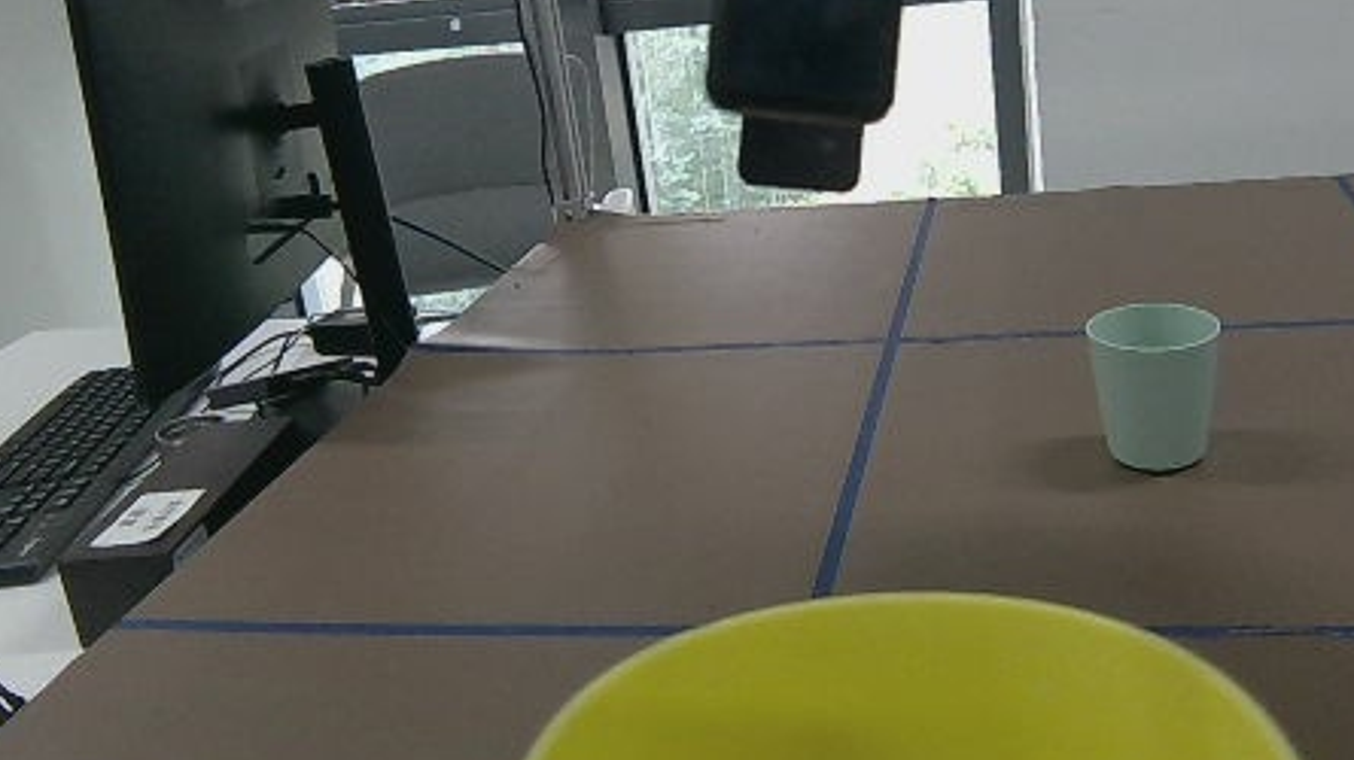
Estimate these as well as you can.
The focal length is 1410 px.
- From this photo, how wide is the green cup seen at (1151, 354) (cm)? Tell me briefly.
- Looks like 6.6 cm.
